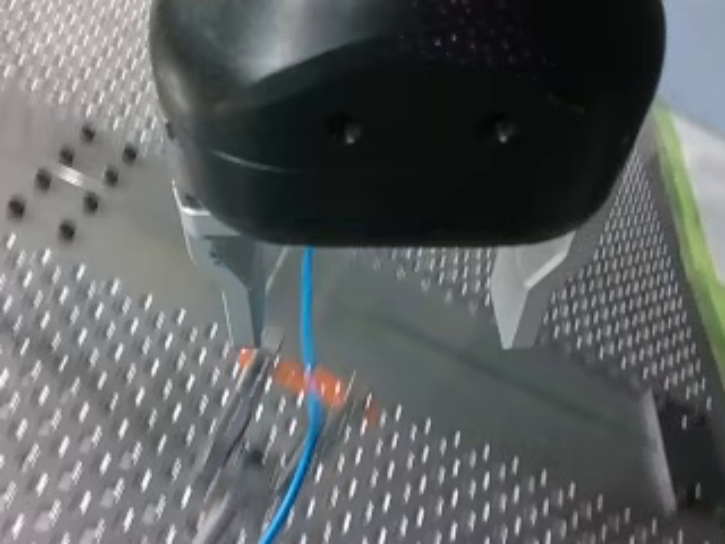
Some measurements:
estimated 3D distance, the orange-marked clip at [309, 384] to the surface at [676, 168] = 675 millimeters.
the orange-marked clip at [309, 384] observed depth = 398 millimeters.
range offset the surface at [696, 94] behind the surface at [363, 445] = 784 millimeters.
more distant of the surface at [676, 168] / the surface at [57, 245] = The surface at [676, 168].
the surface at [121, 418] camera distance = 327 millimeters.
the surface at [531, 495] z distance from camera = 409 millimeters.
